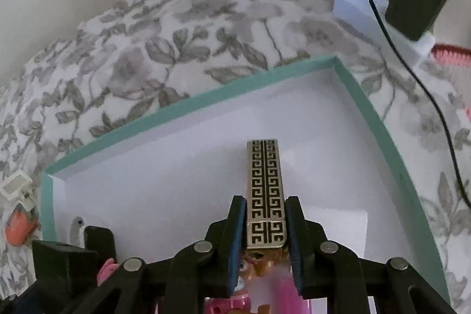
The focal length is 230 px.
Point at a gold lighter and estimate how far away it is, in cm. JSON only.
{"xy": [265, 197], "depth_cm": 12.0}
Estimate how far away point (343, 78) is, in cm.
16.8
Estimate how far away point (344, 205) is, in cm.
15.0
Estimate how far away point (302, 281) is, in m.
0.069
